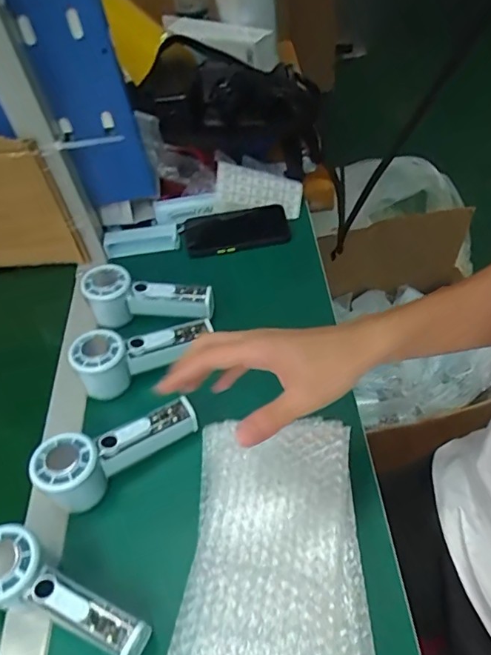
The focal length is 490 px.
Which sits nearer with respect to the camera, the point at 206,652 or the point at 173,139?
the point at 206,652

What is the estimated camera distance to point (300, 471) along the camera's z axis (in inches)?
17.67

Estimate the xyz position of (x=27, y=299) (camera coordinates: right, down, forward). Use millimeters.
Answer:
(-340, -43, 791)

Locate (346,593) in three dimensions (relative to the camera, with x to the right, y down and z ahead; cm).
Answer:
(8.2, 21.4, 38.0)

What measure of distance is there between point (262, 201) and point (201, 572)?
0.517 metres

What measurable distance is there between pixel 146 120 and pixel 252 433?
0.475 metres

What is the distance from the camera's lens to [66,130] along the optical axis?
61.0 cm

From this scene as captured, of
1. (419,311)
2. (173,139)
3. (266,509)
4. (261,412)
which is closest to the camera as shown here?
(261,412)

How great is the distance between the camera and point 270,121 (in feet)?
2.427

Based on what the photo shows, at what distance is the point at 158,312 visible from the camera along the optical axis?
61.0cm

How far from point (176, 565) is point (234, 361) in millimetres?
250

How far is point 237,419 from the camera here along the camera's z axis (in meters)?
0.480

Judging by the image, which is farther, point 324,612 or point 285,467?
point 285,467

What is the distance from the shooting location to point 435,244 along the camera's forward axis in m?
1.097

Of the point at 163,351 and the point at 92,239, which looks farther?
the point at 92,239

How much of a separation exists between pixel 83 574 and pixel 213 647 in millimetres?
166

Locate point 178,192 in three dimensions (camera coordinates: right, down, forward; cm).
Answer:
(-9.8, -20.1, 74.6)

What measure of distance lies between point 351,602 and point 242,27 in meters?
0.939

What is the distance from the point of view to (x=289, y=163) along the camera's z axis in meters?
0.752

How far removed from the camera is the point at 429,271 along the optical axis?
115.8cm

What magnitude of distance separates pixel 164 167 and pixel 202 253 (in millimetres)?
125

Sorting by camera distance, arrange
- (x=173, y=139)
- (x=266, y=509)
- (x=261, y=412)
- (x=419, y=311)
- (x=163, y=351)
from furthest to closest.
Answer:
(x=173, y=139), (x=163, y=351), (x=266, y=509), (x=419, y=311), (x=261, y=412)

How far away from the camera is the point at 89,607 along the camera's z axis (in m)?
0.379
